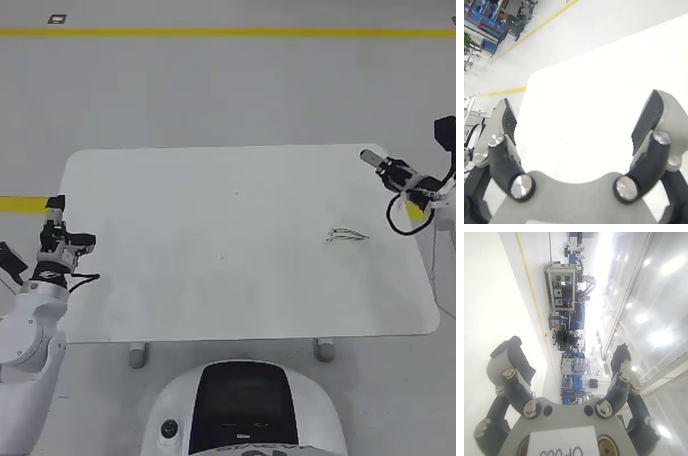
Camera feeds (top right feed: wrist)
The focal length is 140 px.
Of the point at [491, 64] and the point at [509, 86], the camera is farther from the point at [491, 64].
Of the point at [663, 141] and the point at [657, 64], the camera is farther from the point at [657, 64].
Of the point at [508, 140] and the point at [551, 123], the camera is farther from the point at [551, 123].
